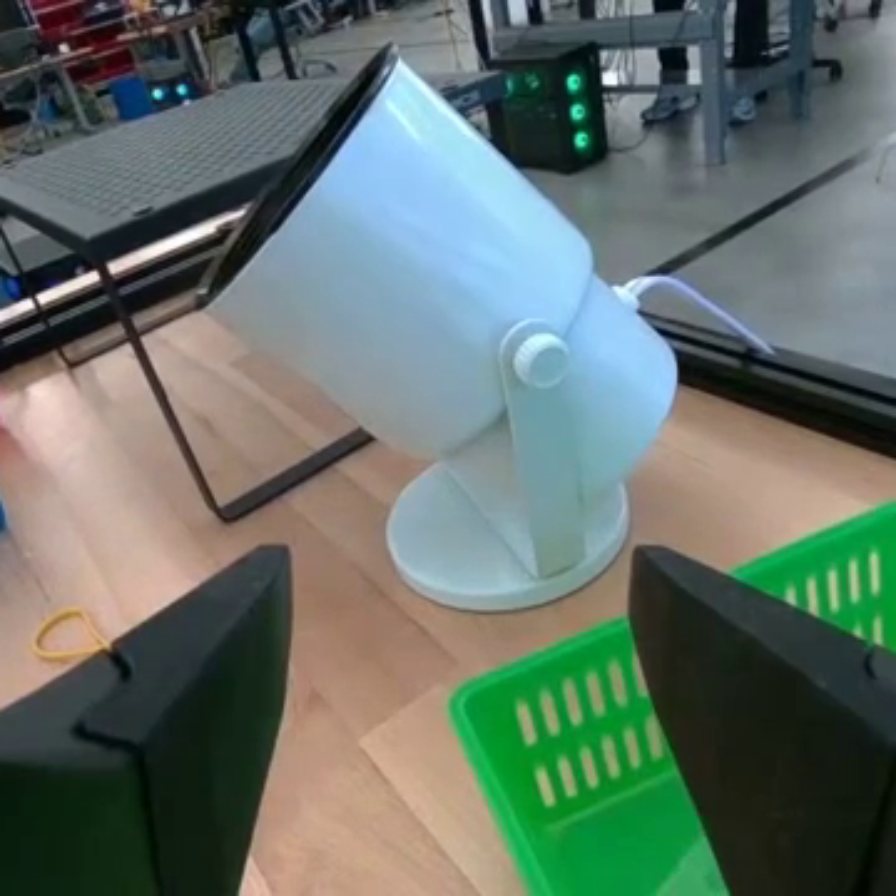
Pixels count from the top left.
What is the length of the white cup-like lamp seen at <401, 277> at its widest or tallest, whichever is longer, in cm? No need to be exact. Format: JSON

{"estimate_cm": 20}

